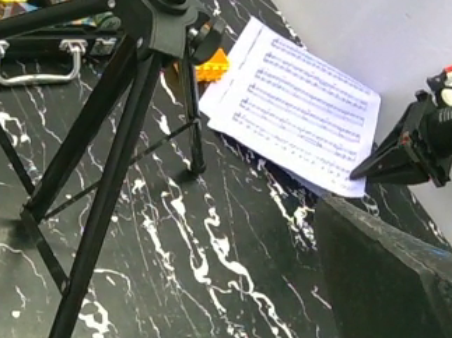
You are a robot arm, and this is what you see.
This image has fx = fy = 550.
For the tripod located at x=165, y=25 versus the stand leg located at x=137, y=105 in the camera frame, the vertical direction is up.
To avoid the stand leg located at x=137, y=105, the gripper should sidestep right.
